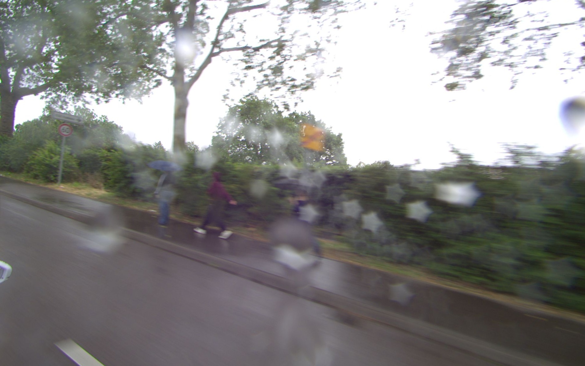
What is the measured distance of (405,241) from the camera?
6.65m

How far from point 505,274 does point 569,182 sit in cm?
204

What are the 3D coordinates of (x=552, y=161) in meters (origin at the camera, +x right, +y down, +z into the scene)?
(4.65, -0.51, 5.40)

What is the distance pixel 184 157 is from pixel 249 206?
3214mm

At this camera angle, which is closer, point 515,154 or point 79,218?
point 515,154

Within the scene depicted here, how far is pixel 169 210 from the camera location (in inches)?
339

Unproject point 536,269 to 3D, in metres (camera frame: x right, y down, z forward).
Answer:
(4.10, 1.28, 5.08)

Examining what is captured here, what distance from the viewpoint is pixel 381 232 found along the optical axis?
6875 millimetres

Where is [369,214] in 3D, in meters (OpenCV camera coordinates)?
(1.76, 0.53, 6.99)

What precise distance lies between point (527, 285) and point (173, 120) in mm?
10832

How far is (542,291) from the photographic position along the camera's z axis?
17.3 ft

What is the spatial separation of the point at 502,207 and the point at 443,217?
1.01 meters

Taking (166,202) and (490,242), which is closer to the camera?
(490,242)

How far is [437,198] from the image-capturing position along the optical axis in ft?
19.8

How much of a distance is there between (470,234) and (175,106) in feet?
32.2

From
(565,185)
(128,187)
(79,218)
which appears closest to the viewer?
(565,185)

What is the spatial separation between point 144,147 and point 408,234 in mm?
10030

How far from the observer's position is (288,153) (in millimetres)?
45304

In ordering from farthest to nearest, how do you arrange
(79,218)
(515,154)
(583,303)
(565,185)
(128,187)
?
(128,187) → (79,218) → (515,154) → (565,185) → (583,303)

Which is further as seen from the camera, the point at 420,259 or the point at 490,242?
the point at 420,259

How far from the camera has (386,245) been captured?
685 centimetres

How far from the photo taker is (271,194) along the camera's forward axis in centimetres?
950

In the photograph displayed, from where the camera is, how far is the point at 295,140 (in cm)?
4899
